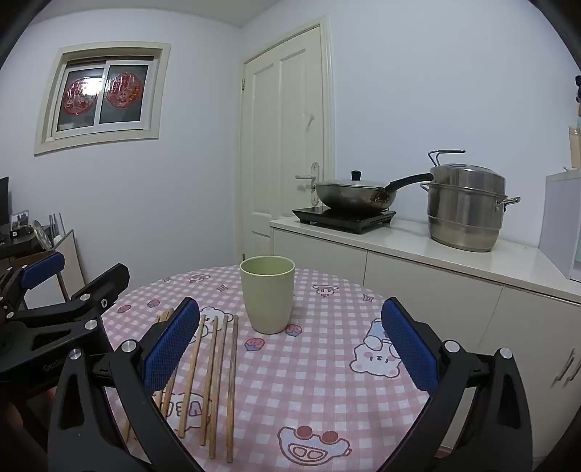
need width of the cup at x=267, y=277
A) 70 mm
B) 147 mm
A) 70 mm
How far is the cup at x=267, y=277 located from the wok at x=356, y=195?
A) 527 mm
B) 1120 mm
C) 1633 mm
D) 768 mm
A) 527 mm
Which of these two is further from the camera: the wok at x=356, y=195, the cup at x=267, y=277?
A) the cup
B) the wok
B) the wok
